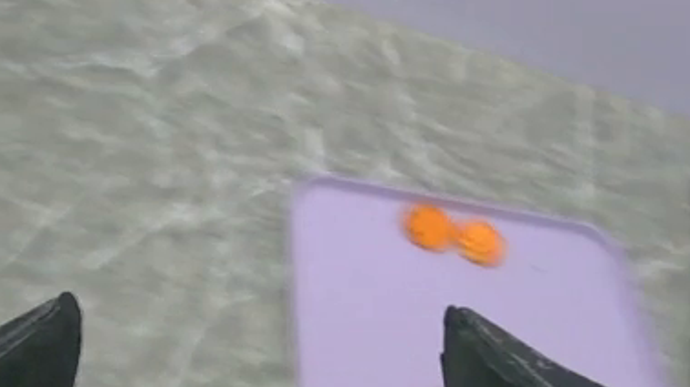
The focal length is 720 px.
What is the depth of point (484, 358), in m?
0.12
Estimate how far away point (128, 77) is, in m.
0.55
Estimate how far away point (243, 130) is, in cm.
56.3
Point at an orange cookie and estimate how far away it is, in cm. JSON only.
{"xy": [429, 229], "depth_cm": 56.0}
